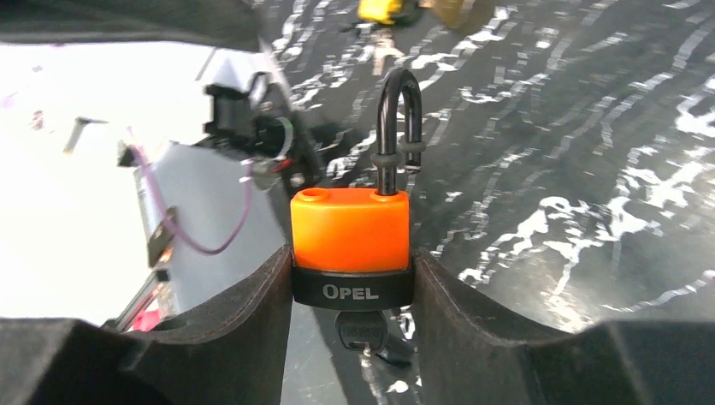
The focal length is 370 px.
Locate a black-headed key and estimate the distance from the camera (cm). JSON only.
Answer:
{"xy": [361, 330], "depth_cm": 14.4}

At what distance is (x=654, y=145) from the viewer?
28.2 cm

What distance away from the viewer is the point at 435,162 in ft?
1.328

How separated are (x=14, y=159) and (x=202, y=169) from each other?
0.938 meters

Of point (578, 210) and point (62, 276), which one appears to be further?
point (62, 276)

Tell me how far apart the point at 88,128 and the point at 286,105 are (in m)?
1.101

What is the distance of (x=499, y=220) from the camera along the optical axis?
13.99 inches

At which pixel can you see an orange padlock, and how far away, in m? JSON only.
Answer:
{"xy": [350, 229], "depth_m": 0.127}

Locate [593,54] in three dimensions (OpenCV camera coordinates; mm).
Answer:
(202, -126, 313)

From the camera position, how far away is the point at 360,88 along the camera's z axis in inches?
19.01

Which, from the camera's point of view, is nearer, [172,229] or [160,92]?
[160,92]

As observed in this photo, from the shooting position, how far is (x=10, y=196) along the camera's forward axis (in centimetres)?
120.1

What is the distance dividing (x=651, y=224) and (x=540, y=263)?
0.287 feet

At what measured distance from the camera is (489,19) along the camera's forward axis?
376 millimetres

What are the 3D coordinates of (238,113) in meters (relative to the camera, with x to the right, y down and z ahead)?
(-0.150, -0.112, 0.465)

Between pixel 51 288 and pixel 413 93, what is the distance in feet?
5.067

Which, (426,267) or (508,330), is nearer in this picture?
(508,330)

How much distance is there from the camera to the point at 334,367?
0.476 m

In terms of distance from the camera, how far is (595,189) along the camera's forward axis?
30.5cm
